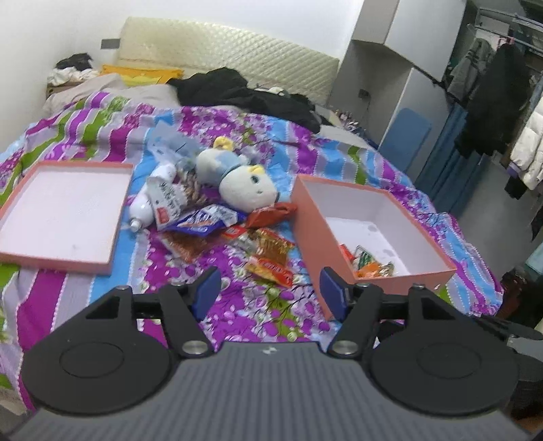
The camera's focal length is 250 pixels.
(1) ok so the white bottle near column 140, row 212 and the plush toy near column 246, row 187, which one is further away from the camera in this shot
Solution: the plush toy
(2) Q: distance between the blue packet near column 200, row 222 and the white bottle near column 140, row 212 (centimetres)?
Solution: 13 centimetres
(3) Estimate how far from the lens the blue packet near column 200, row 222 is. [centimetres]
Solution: 49 centimetres
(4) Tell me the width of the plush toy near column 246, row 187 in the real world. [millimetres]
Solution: 101 millimetres
